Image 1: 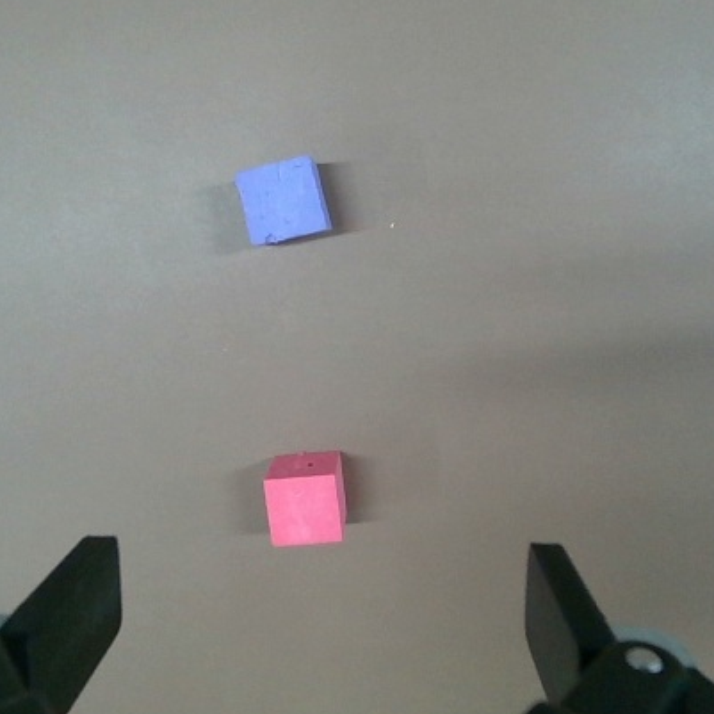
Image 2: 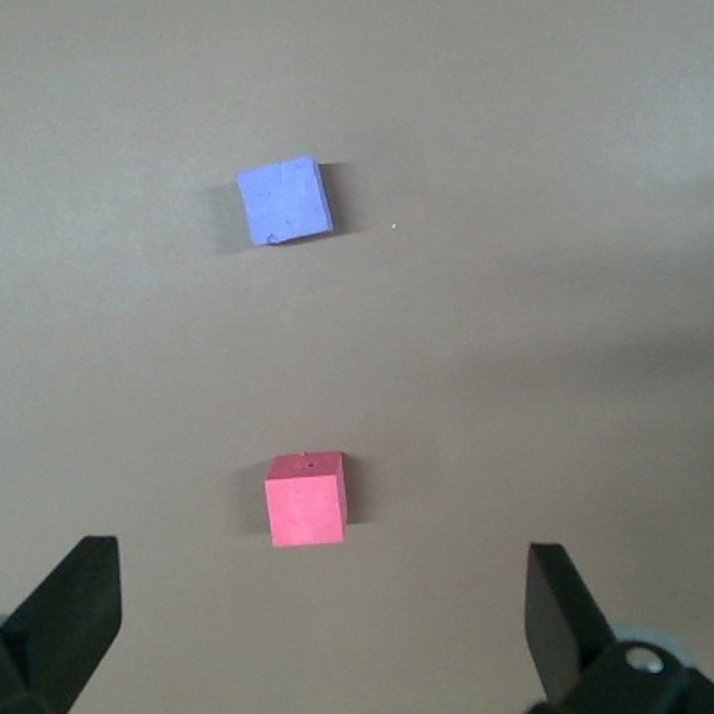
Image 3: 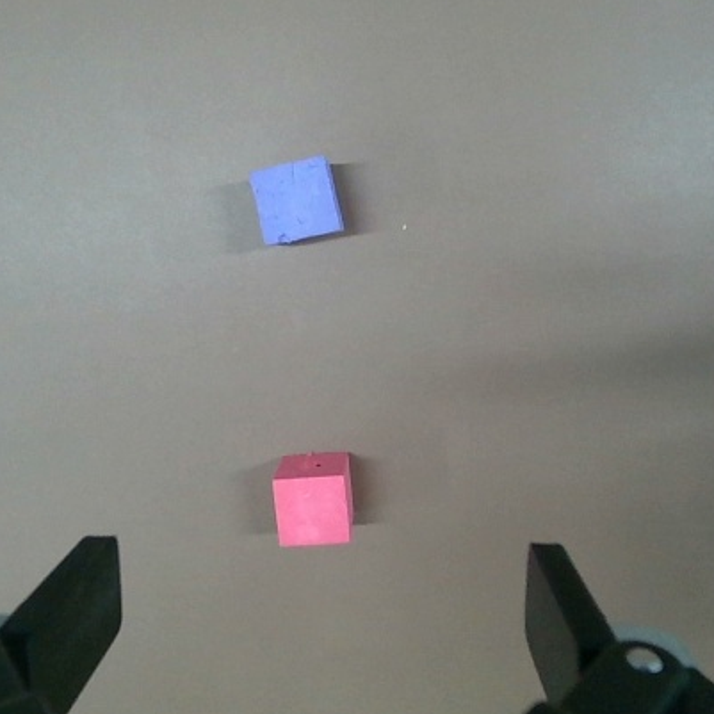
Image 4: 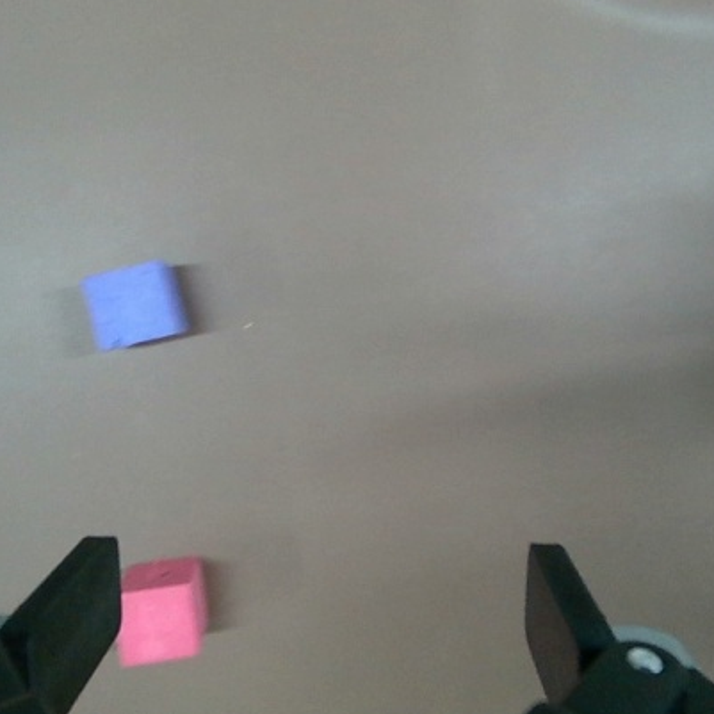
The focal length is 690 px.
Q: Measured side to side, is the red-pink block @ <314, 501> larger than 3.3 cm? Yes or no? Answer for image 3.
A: Yes
